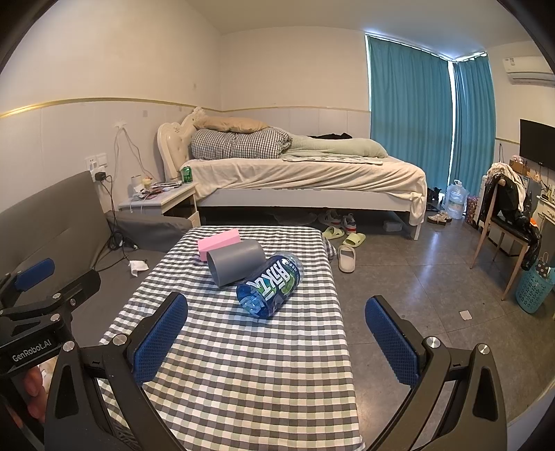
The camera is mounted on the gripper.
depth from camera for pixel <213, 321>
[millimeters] 314 millimeters
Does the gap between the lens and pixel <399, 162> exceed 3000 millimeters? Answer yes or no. no
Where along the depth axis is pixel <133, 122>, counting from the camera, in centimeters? 112.2 centimeters
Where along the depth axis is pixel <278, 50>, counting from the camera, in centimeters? 218.8 centimeters
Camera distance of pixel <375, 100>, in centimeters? 237.6 centimeters
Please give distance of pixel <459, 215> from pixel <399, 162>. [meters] 1.391 meters
